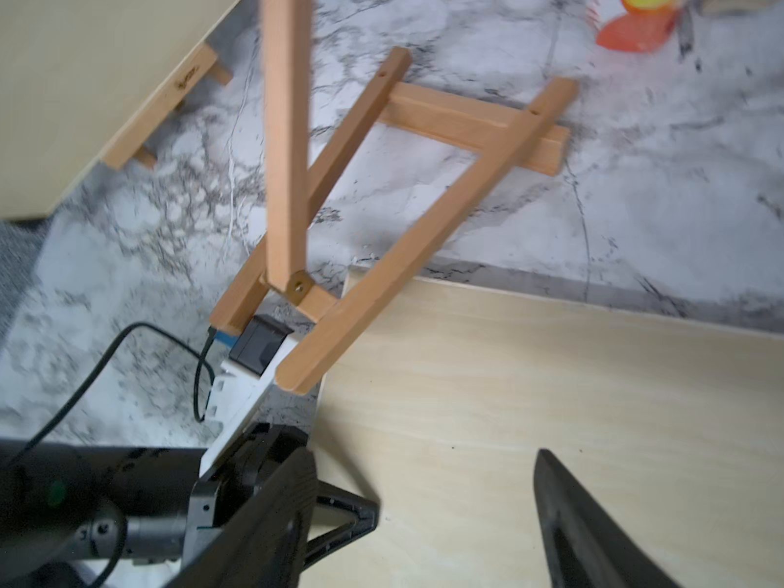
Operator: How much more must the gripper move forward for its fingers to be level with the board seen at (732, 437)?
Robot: Approximately 0.071 m
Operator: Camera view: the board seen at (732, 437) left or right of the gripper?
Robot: Right
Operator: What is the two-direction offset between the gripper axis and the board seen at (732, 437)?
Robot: 0.175 m to the right; 0.069 m down
